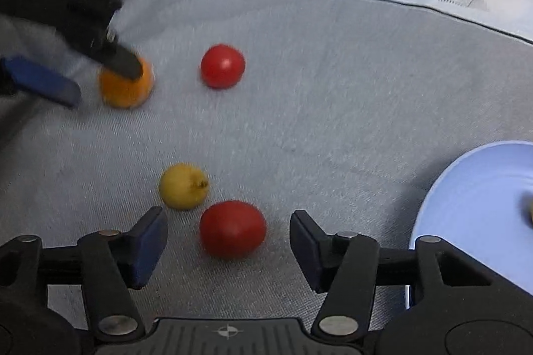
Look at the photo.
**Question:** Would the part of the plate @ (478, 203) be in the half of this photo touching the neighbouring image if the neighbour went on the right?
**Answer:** yes

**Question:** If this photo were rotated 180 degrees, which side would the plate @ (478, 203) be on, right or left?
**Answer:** left

